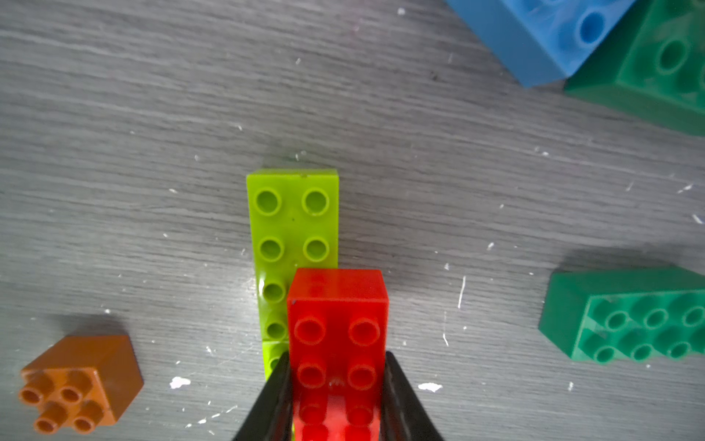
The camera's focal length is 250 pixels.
[request] What distance along the pointing axis separates the jaws from the green brick at (615, 83)? In millimeters, please.
[reply] 26 mm more.
[request] how far to the red lego brick at (339, 300) from gripper tips in each direction
In millimeters, please.
[reply] Move 1 mm to the left, 34 mm up and 5 mm back.
[request] how about the green brick at (615, 83), up or down from the tool axis in the gripper cam?
[reply] Nudge it up.
[request] Give the straight-line distance between the orange-brown brick at (84, 382) and the tool tip. In millimeters, please.
[reply] roughly 112 mm
